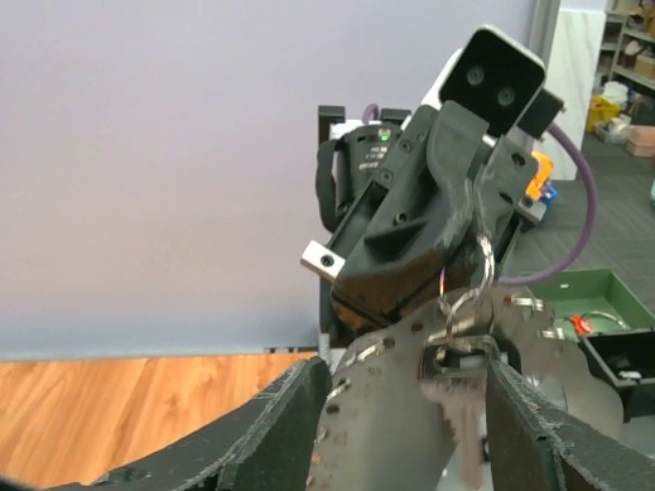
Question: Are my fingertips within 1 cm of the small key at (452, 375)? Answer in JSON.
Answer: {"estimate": false}

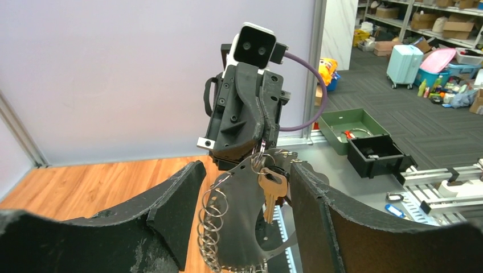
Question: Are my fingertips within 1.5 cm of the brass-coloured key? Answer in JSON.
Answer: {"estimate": false}

